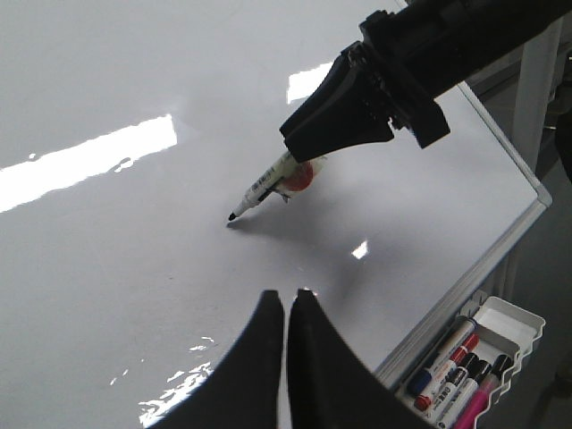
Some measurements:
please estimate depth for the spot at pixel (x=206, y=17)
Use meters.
That's 0.431 meters.
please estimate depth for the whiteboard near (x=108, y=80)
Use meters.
That's 0.349 meters.
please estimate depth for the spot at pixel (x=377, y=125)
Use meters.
That's 0.300 meters.
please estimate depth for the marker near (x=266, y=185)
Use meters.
That's 0.336 meters.
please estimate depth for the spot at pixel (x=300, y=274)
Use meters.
That's 0.367 meters.
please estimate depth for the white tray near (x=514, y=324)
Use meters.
That's 0.678 meters.
